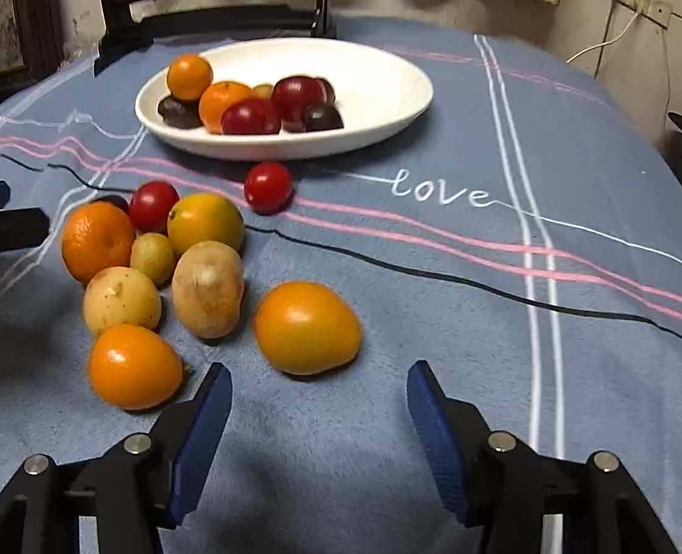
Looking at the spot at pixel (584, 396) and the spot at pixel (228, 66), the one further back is the spot at pixel (228, 66).
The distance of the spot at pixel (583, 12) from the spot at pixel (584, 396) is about 1.135 m.
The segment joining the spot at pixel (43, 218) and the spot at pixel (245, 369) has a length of 0.119 m.
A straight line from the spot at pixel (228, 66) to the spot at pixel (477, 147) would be 0.273 m long.
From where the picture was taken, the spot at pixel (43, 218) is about 0.132 m away.
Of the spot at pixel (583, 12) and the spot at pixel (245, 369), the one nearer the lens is the spot at pixel (245, 369).
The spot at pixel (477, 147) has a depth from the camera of 0.269 m.
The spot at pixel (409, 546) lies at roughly 0.108 m from the camera.
